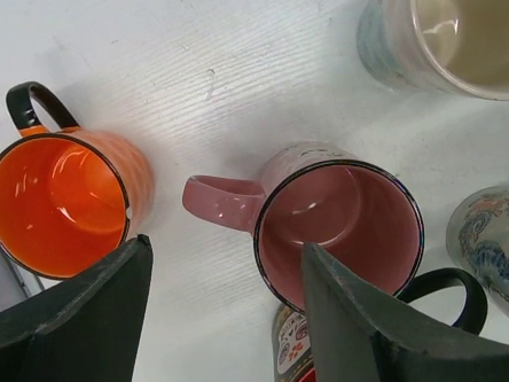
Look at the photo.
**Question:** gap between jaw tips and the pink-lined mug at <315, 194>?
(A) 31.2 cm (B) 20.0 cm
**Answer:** B

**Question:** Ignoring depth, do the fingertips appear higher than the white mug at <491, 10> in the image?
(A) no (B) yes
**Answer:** A

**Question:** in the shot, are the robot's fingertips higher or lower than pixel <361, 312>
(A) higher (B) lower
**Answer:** A

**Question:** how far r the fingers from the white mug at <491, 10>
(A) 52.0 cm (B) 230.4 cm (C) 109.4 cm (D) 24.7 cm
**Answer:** D

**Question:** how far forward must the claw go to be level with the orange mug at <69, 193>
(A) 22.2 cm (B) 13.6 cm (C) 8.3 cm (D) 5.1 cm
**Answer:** B

